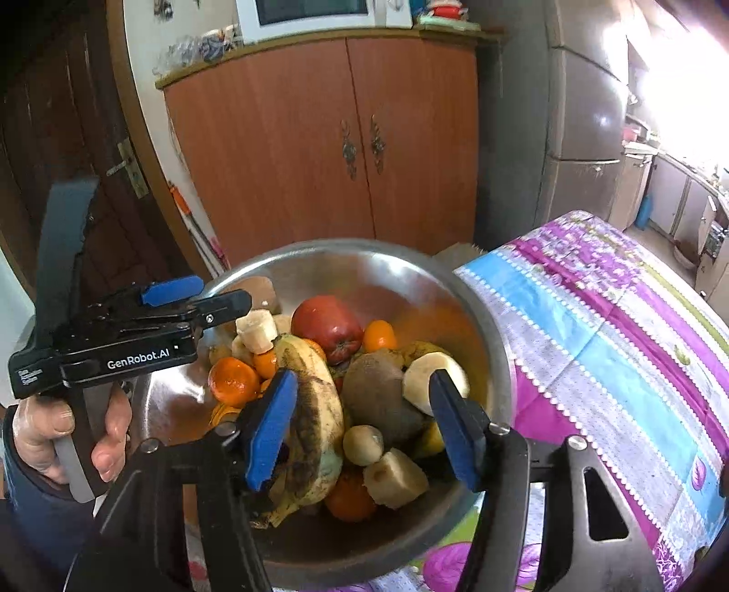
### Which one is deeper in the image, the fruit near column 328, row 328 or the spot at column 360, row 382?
The fruit near column 328, row 328

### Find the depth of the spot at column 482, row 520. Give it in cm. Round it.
4 centimeters

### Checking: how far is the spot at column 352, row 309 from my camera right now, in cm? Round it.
26 centimeters

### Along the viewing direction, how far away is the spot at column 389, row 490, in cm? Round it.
13 centimeters

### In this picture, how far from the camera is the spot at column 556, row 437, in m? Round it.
0.17 meters

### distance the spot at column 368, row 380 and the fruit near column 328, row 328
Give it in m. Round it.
0.07 meters

